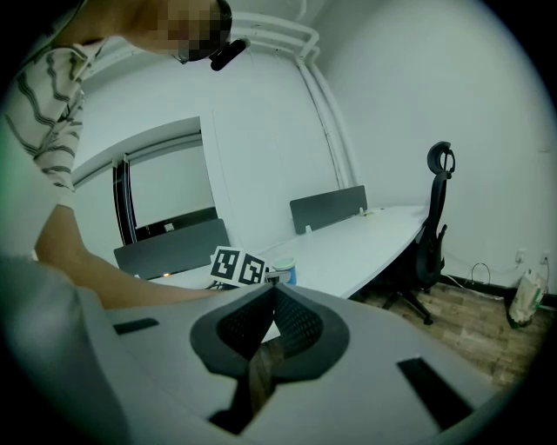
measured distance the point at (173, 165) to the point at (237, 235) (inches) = 30.8
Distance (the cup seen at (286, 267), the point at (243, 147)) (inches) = 34.1
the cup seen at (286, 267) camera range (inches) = 14.3
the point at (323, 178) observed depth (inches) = 43.2
